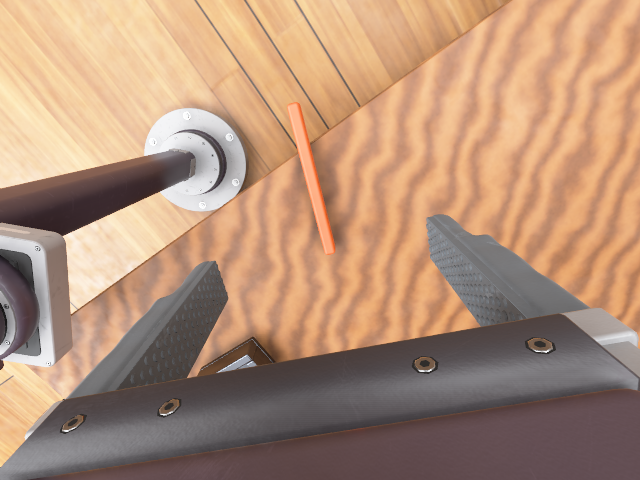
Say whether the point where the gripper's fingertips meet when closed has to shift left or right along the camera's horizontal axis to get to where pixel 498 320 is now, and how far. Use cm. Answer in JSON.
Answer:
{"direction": "right", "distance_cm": 5.3}

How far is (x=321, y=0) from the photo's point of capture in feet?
3.62

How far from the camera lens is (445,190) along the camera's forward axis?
0.42 metres

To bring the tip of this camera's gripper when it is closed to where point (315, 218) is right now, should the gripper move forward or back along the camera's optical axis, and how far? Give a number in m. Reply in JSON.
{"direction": "forward", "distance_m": 0.254}

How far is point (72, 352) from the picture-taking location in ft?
1.70

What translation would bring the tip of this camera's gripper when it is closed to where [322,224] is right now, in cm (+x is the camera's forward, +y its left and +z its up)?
(23.2, -0.1, 2.9)

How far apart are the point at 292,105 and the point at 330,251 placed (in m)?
0.17

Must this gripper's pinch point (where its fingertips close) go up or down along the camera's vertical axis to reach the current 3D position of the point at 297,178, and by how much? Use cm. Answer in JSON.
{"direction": "up", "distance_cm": 8.5}

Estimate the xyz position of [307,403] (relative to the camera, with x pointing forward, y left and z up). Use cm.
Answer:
(6.2, 0.2, -2.9)

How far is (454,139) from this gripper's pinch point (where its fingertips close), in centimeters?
29.6

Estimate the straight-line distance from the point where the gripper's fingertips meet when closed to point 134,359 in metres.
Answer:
0.10

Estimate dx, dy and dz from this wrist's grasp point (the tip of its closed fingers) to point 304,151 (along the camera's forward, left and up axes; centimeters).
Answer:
(20.4, 1.9, 10.9)

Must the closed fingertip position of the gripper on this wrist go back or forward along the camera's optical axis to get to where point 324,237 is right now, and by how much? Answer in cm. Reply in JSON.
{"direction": "forward", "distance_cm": 23.7}

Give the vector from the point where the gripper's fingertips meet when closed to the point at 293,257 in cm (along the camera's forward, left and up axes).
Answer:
(27.3, 3.6, -1.2)

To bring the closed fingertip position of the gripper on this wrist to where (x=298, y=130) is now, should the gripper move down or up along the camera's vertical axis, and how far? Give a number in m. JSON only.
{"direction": "up", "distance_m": 0.130}

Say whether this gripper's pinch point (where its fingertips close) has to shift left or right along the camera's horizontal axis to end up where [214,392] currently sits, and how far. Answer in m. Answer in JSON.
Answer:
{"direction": "left", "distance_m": 0.023}

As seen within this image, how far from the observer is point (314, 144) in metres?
0.41

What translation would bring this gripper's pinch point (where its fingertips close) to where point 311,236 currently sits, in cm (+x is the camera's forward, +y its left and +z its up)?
(26.3, 1.2, 1.5)
